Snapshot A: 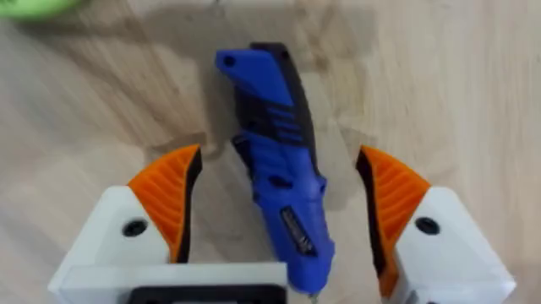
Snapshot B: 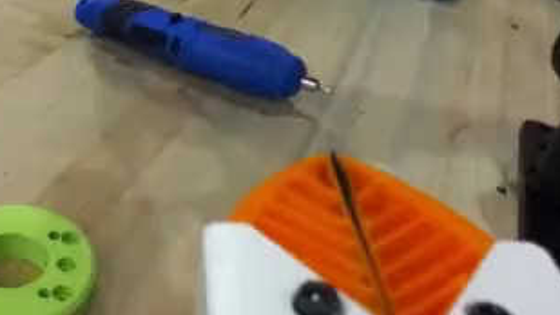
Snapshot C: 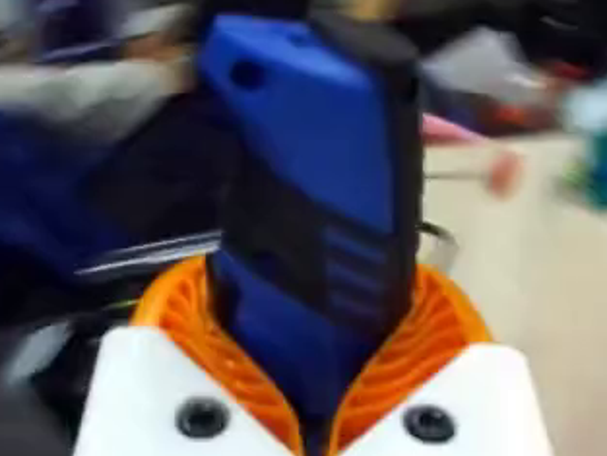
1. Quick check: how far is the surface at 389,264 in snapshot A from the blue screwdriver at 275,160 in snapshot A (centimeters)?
9.6 centimetres
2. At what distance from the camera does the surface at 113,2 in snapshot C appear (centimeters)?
194.6 centimetres
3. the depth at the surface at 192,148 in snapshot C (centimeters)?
117.6 centimetres
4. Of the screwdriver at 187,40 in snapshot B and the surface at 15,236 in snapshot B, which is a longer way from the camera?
The screwdriver at 187,40 in snapshot B
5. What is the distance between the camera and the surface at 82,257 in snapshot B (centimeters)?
33.9 centimetres
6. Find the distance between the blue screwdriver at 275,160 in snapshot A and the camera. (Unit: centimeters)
20.2 centimetres
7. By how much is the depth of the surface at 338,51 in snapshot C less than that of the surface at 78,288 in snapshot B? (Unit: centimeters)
18.2 centimetres
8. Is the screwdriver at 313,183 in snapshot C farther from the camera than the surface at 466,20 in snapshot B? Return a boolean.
False
